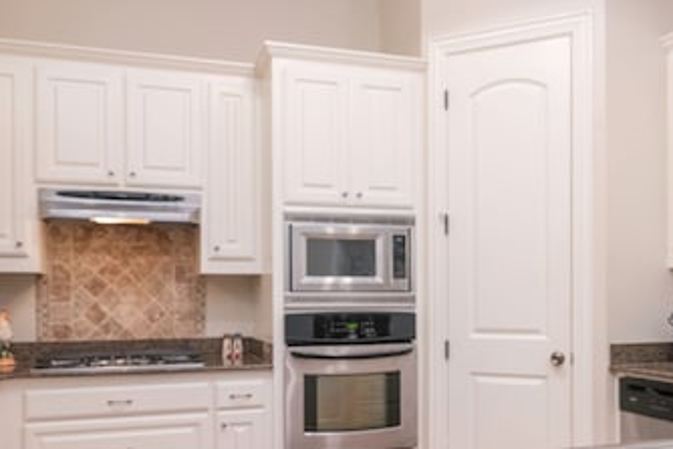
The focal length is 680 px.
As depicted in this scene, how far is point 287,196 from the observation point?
133 inches

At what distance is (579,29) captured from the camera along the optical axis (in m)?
3.25

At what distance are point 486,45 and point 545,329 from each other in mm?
1432

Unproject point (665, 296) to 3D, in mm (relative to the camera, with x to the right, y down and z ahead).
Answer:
(1591, 352, 3175)

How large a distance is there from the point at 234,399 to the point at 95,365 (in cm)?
71

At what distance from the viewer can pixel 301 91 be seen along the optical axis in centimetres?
346

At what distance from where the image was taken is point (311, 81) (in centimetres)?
348

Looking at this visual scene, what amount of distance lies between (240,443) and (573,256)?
5.94 ft

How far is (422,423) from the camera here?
3.38 m

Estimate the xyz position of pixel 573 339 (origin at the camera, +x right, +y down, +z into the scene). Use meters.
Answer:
(1.11, 0.54, 3.07)

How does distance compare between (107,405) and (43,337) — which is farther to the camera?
(43,337)

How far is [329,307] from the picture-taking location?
335cm

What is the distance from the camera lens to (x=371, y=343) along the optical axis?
132 inches

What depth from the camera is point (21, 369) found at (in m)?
3.23

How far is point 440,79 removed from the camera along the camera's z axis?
11.6 feet

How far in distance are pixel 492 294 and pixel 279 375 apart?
1.12 m

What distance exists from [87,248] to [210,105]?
1028 mm

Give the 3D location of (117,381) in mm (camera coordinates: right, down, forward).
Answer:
(-985, 717, 3051)

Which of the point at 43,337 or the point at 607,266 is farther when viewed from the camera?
the point at 43,337

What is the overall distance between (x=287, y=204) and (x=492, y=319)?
116cm
